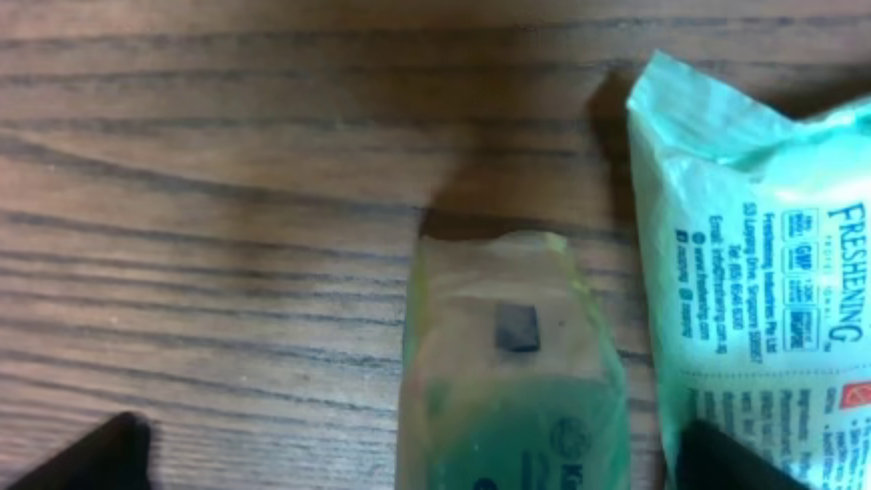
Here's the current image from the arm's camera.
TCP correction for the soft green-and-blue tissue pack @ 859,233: right by 0.053 metres and up by 0.036 metres
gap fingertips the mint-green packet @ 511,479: 0.031 metres
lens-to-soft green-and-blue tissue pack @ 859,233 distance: 0.080 metres
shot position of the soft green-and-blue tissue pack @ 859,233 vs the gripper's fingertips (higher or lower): higher
